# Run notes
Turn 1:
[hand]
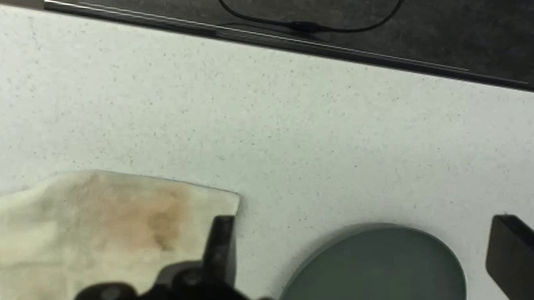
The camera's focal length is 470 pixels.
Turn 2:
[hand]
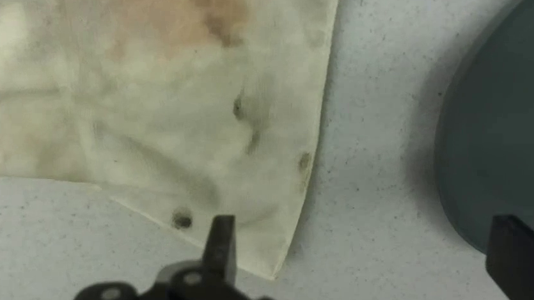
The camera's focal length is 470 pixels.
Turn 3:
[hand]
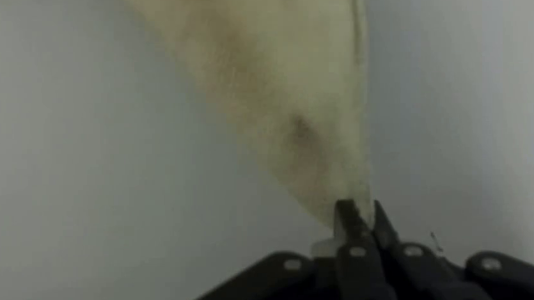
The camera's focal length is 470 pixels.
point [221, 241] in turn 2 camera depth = 13.5 centimetres.
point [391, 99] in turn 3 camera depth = 33.7 centimetres.
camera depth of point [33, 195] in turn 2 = 32.4 centimetres.
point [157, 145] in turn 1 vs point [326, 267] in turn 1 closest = Point [157, 145] in turn 1.
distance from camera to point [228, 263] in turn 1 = 12.8 centimetres.
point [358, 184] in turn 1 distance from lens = 54.7 centimetres.
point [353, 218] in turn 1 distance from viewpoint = 55.9 centimetres.
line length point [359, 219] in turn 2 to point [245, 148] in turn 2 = 11.8 centimetres.
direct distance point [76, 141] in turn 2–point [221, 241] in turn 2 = 19.8 centimetres.
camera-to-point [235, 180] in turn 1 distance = 51.1 centimetres.
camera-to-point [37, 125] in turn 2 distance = 28.8 centimetres.
